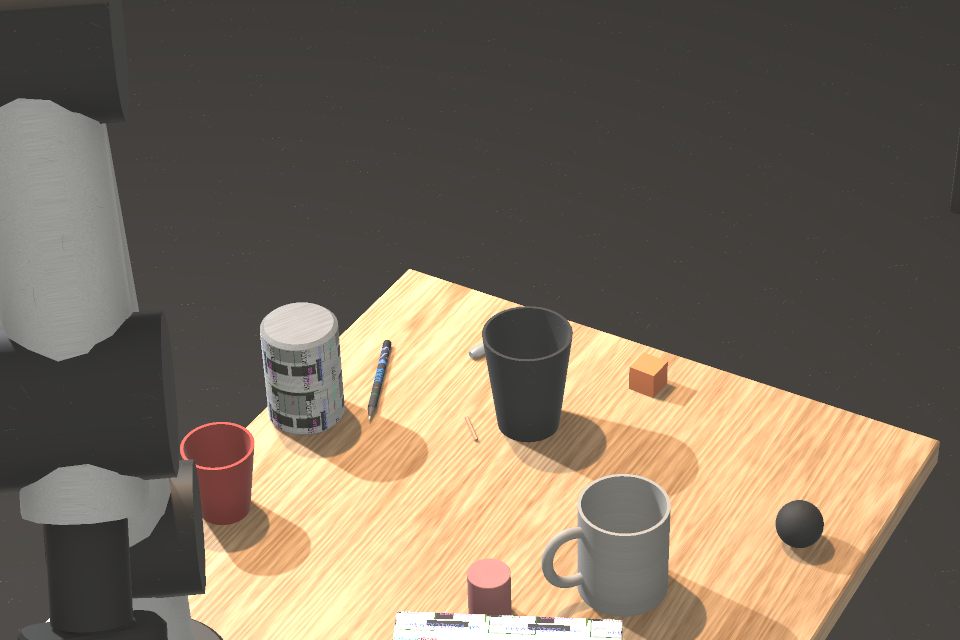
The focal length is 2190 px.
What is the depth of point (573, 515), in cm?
200.0
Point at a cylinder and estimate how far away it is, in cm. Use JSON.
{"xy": [489, 588], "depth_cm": 185.9}
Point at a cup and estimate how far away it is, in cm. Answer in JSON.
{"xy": [222, 469], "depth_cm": 194.9}
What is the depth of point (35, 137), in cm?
131.3
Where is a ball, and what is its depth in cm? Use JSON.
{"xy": [799, 524], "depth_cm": 193.1}
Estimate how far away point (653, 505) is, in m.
1.903
